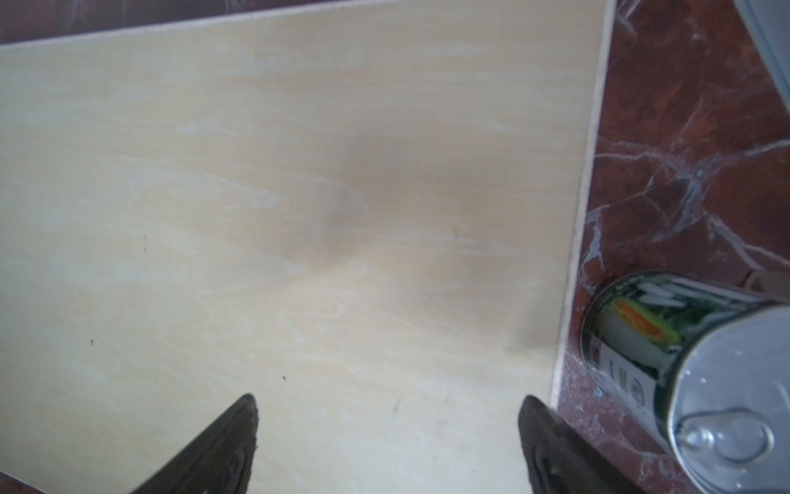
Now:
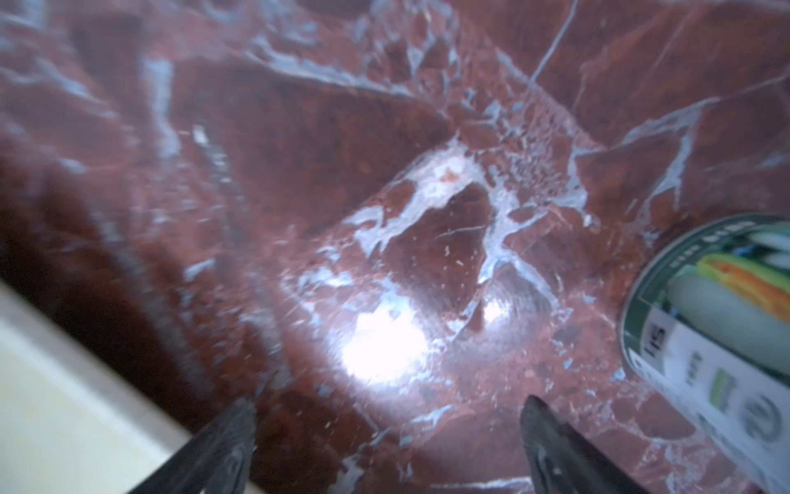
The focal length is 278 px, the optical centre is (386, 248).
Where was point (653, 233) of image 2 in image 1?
[592, 285]
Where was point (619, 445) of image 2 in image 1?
[616, 458]
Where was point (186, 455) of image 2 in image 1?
on the gripper
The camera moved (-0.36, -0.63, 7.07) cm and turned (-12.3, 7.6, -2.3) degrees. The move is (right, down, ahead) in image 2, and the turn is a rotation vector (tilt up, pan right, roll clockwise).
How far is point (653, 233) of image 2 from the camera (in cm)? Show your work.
Same point in image 1: (592, 285)
Lens distortion: small
With the camera's turn undone = (592, 285) rotated by (12.3, -7.6, 2.3) degrees = (538, 231)
Shift in x = 538 − 653 = -115 px
Pixels from centre = 538 − 386 = 152 px
Depth = (focal length × move right − pixels from centre × move ahead) / shift = (278 × (-0.36) − 152 × 7.07) / (-115) = (-100.08 − 1074.64) / (-115) = -1174.72 / (-115) = 10.2 cm
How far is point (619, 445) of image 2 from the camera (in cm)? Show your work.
Same point in image 1: (616, 458)
Lens distortion: small, but non-square pixels can throw off triangulation
Estimated depth ≈ 13.5 cm
